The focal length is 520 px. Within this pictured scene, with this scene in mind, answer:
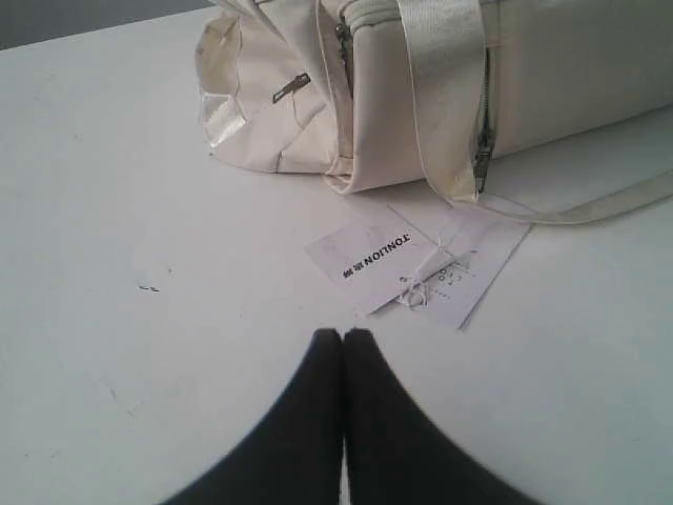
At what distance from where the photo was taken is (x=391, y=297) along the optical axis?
29.1cm

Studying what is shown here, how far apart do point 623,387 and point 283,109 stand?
0.257 m

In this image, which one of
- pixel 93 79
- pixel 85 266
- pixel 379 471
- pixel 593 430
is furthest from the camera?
pixel 93 79

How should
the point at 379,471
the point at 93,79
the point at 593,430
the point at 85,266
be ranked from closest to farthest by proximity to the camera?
the point at 379,471 < the point at 593,430 < the point at 85,266 < the point at 93,79

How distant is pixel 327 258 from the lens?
12.62 inches

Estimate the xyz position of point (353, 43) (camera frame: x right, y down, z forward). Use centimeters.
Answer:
(0.9, -8.8, 24.7)

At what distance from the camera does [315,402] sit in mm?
84

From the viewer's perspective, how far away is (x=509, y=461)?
208mm

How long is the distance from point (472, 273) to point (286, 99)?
17.4 centimetres

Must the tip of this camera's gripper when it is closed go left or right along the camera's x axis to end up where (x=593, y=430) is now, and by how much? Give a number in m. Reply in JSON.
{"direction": "right", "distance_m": 0.104}

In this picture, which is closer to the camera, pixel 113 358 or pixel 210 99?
pixel 113 358

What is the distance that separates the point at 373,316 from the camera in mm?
283

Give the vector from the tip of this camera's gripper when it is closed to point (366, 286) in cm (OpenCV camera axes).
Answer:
(1.7, 0.2, 18.0)

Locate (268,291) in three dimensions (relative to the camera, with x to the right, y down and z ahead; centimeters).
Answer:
(-3.9, 3.7, 30.6)

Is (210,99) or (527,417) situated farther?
(210,99)

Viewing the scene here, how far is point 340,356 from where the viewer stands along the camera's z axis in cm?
10.1

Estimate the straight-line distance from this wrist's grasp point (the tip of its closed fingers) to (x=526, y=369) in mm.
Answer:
149

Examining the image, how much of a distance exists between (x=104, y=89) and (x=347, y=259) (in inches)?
14.23

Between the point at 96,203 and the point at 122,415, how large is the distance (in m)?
0.188

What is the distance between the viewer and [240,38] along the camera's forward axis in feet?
1.563

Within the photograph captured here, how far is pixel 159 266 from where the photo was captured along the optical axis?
0.331m

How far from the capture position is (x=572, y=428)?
0.215 meters

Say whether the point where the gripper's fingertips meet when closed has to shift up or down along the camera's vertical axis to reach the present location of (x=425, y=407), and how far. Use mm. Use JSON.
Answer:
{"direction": "down", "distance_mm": 49}

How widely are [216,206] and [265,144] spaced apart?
0.057 meters

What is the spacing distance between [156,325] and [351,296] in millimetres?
112

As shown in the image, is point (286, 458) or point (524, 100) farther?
point (524, 100)

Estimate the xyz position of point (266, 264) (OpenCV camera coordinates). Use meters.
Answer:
(-0.042, 0.022, 0.323)
